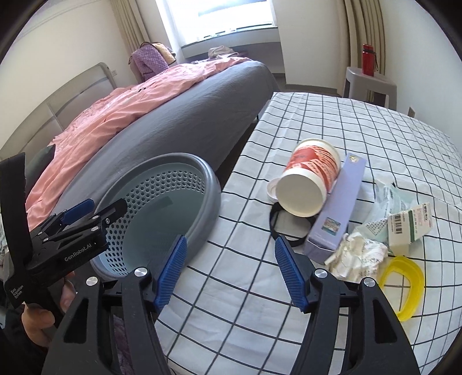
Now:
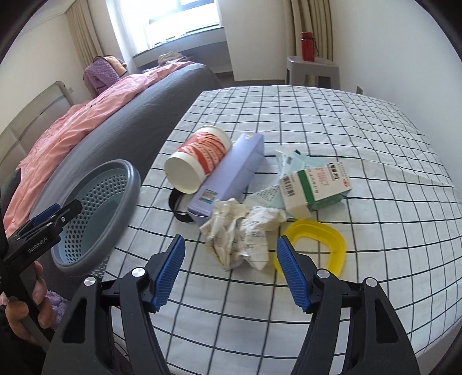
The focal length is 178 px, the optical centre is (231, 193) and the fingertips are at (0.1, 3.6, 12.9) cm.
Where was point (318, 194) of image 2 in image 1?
[416, 234]
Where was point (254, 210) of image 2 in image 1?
[369, 244]
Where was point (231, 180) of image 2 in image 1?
[351, 210]
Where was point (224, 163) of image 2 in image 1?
[340, 187]
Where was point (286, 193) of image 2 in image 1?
[394, 230]
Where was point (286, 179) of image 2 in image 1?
[398, 217]
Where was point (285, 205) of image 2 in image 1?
[388, 241]
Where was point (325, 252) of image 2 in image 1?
[407, 287]
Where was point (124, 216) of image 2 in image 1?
[205, 229]
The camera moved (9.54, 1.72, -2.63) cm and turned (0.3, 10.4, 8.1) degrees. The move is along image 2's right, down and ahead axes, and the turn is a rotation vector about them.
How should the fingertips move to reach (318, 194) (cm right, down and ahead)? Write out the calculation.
In image 1: (416, 234)
Lens distortion: too large to triangulate
Estimated depth ≈ 16.9 cm
Right of the camera ≈ 9.0 cm
Down from the camera ≈ 0.1 cm
Offset = (right, down, depth) - fingertips = (9.0, 0.1, 16.9) - (0.1, 3.6, 12.9) = (8.9, -3.5, 4.0) cm
Would the fingertips close on that exact spot? no
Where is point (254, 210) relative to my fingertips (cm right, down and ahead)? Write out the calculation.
In image 1: (369, 244)
Lens distortion: too large to triangulate
Estimated depth ≈ 18.0 cm
Right of the camera = (x - centre x) × depth / focal length = (254 - 231) × 18.0 / 178 = 2.3 cm
Down from the camera = (y - centre y) × depth / focal length = (210 - 193) × 18.0 / 178 = 1.7 cm
Offset = (right, down, depth) - fingertips = (2.3, 1.7, 18.0) - (0.1, 3.6, 12.9) = (2.2, -1.9, 5.1) cm
Would the fingertips close on that exact spot? no
